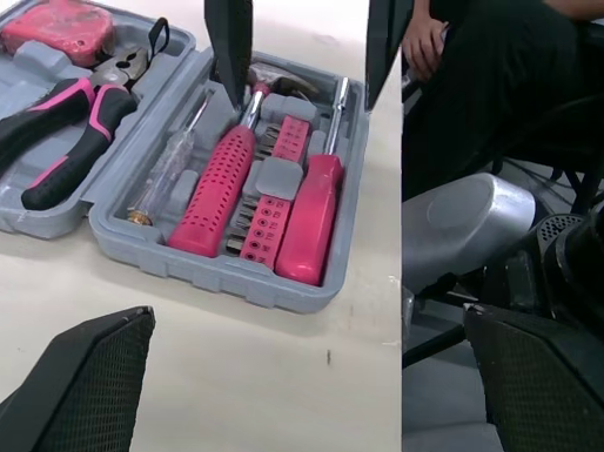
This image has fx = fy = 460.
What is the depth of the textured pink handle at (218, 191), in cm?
24.1
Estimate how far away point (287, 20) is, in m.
0.42
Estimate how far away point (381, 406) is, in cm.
19.8
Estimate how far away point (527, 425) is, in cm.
7.8
